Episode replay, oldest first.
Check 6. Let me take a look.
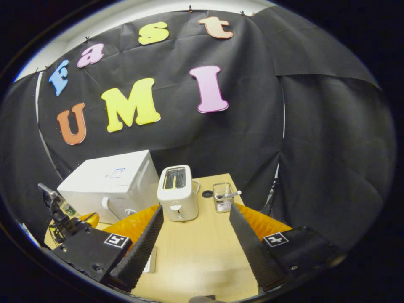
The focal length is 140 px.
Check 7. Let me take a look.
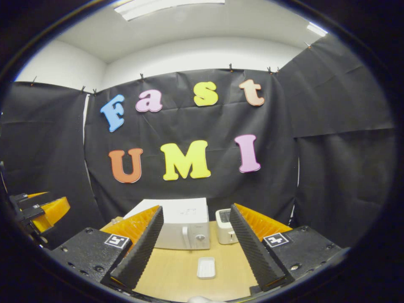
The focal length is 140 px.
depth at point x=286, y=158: 955 millimeters
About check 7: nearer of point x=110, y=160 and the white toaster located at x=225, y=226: the white toaster located at x=225, y=226
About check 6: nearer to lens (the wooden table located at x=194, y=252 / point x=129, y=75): the wooden table located at x=194, y=252
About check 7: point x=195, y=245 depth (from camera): 487 millimeters
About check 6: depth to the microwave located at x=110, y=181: 362 millimeters
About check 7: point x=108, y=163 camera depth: 897 millimeters
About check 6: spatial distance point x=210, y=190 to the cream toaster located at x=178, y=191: 269 millimeters
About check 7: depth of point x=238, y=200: 956 millimeters
